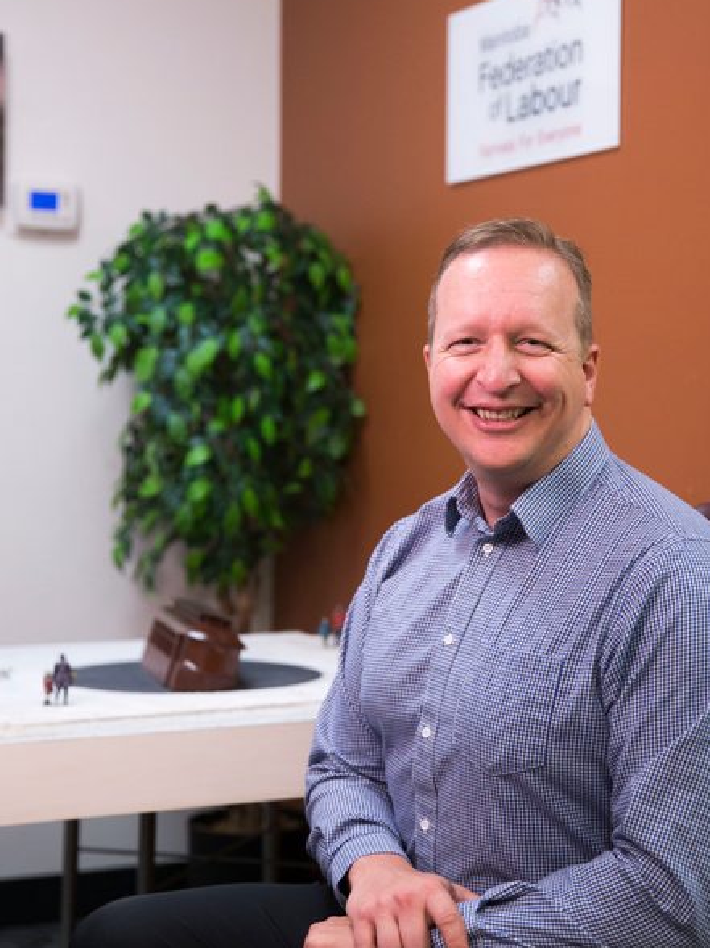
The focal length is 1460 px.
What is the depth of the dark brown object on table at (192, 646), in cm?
242.4
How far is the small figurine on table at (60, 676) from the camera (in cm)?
223.2
